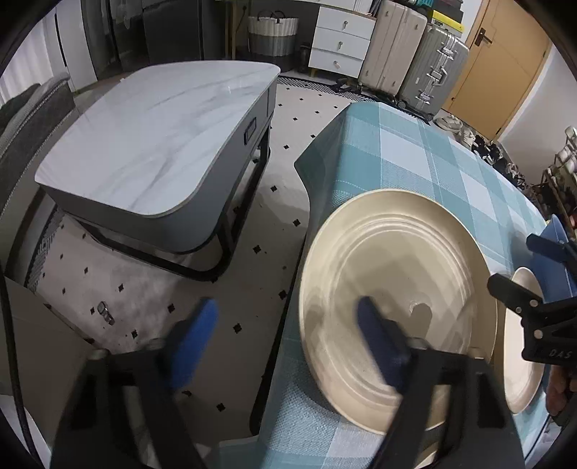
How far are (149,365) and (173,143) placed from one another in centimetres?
36.9

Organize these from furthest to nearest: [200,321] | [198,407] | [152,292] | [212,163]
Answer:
[152,292], [198,407], [212,163], [200,321]

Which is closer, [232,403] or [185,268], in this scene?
[232,403]

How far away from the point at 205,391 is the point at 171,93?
0.750 m

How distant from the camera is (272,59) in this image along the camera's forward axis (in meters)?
1.113

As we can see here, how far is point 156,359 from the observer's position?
6.0 centimetres

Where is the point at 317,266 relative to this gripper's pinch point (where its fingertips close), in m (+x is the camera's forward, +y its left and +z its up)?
(0.009, -0.020, 0.018)

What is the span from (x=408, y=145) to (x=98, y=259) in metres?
0.870

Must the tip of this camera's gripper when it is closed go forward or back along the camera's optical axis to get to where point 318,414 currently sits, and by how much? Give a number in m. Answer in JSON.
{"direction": "back", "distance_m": 0.019}

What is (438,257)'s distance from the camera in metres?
0.177

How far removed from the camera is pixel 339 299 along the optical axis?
0.483ft

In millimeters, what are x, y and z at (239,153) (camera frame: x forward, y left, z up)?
(435, 98, 181)

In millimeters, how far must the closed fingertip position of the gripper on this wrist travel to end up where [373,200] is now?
103

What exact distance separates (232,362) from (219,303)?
6.30 inches

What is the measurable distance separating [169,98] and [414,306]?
23.62 inches

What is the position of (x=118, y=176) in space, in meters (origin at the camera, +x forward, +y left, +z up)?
(0.283, 0.283, 0.107)

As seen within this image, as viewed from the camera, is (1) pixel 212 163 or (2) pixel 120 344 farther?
(2) pixel 120 344

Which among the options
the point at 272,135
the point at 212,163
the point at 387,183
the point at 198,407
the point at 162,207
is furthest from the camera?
the point at 272,135

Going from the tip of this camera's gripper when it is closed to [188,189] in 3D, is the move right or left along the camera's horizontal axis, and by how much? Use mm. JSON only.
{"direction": "left", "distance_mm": 136}

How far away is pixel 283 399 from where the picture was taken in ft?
0.382

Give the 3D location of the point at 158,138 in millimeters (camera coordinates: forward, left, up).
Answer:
(327, 235, 185)

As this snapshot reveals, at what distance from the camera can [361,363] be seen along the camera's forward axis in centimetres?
13.0

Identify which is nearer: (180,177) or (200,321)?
(200,321)

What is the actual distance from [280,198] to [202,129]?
0.404 m

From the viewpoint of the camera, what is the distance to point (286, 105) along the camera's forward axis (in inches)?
39.39

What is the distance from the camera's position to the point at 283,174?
2.526 ft

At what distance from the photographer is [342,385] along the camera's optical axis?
11.6cm
